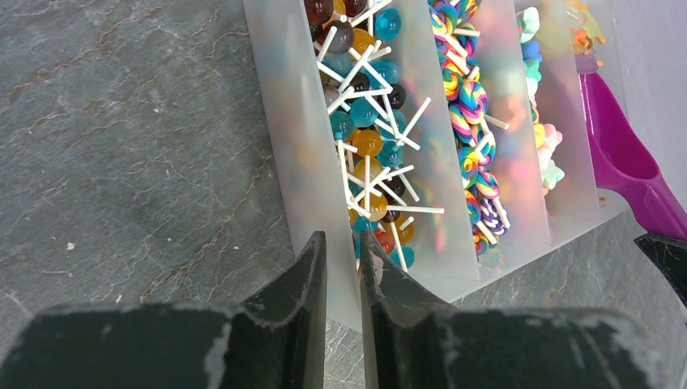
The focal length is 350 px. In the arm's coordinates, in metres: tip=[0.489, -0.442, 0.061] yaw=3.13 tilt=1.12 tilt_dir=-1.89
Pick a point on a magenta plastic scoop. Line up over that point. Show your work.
Magenta plastic scoop: at (625, 166)
Going straight down, the gripper lands at: (344, 239)
Error right in the picture ≈ 0.238 m
Error up in the picture ≈ 0.056 m
Picture right, in the arm's axes = (cos(yaw), sin(yaw)) = (cos(3.13), sin(3.13)) = (-1.000, 0.012)
Picture up, in the arm's axes = (-sin(yaw), cos(yaw)) = (-0.012, -1.000)
Move = error right × picture right + error up × picture up = 0.238 × (-1.000, 0.012) + 0.056 × (-0.012, -1.000) = (-0.239, -0.053) m
Target = tip + move = (0.489, -0.442) + (-0.239, -0.053) = (0.250, -0.495) m
Length of the move = √((-0.239)² + (-0.053)²) = 0.245 m
Lined up before moving (within 0.02 m)? 0.245 ≥ 0.02, so no
